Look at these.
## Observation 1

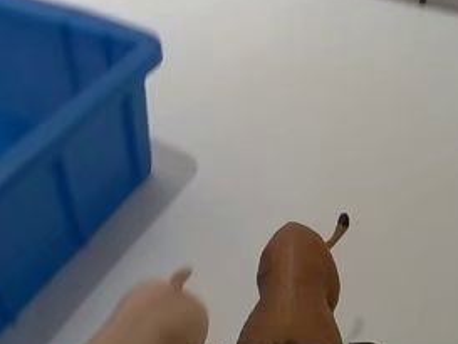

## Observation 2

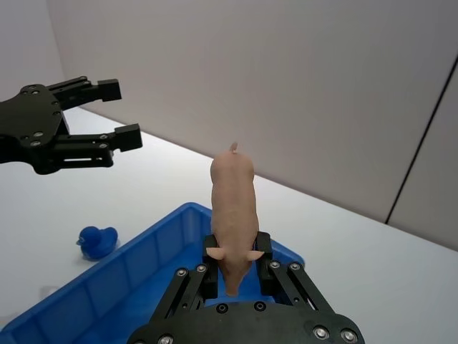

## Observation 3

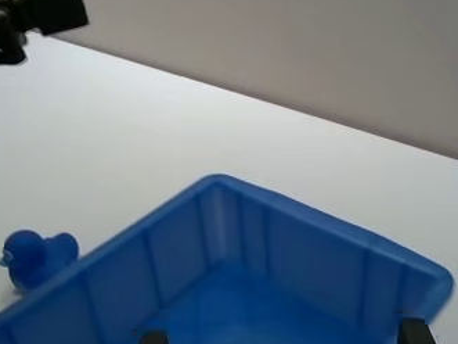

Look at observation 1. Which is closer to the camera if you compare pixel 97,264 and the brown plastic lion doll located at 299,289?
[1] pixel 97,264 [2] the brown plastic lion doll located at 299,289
[2] the brown plastic lion doll located at 299,289
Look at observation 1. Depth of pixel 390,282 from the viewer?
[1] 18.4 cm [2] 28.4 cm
[2] 28.4 cm
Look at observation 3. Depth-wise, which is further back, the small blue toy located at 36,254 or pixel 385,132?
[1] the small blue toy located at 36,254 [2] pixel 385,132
[2] pixel 385,132
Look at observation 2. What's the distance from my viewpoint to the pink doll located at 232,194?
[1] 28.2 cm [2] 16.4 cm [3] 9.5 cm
[2] 16.4 cm
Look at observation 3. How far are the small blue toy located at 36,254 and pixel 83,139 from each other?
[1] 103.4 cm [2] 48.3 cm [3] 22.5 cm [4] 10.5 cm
[3] 22.5 cm
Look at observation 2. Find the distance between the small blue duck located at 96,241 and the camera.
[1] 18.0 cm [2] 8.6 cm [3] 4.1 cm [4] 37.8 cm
[4] 37.8 cm
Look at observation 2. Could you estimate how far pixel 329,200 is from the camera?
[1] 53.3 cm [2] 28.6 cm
[1] 53.3 cm
